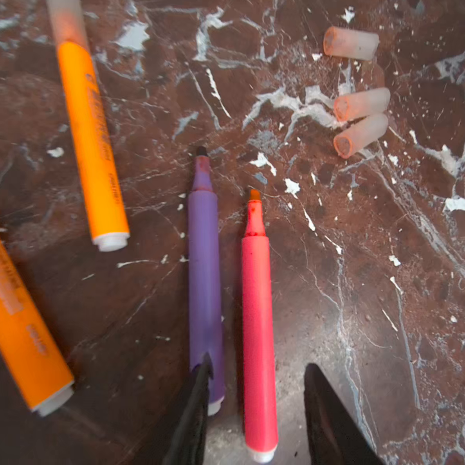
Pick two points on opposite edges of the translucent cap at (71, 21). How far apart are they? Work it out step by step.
Real span ≈ 1.6 cm
Opposite edges: (52, 26), (83, 19)
Apparent span = √((83 − 52)² + (26 − 19)²) = 32 px
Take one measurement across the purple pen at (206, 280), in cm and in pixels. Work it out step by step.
Real span ≈ 1.5 cm
Opposite edges: (189, 281), (220, 280)
Apparent span = √((220 − 189)² + (281 − 280)²) = 31 px
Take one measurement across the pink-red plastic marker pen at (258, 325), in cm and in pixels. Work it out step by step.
Real span ≈ 1.5 cm
Opposite edges: (243, 327), (272, 325)
Apparent span = √((272 − 243)² + (327 − 325)²) = 29 px
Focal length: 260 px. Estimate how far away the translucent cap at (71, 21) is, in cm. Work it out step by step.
Distance from the camera = focal length × real span ÷ apparent span = 260 × 1.6 ÷ 32 = 13.0 cm
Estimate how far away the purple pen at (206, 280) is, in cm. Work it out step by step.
Distance from the camera = focal length × real span ÷ apparent span = 260 × 1.5 ÷ 31 = 12.6 cm
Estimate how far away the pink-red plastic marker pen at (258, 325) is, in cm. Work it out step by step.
Distance from the camera = focal length × real span ÷ apparent span = 260 × 1.5 ÷ 29 = 13.4 cm
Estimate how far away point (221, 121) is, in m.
0.16
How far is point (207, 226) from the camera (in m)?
0.13
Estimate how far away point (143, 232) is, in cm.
13.6
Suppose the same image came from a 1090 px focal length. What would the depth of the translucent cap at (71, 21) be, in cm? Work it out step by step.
Distance from the camera = focal length × real span ÷ apparent span = 1090 × 1.6 ÷ 32 = 54.5 cm
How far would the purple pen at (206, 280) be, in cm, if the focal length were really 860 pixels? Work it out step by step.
Distance from the camera = focal length × real span ÷ apparent span = 860 × 1.5 ÷ 31 = 41.6 cm
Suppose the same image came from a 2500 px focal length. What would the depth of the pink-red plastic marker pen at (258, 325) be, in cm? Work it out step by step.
Distance from the camera = focal length × real span ÷ apparent span = 2500 × 1.5 ÷ 29 = 129.3 cm
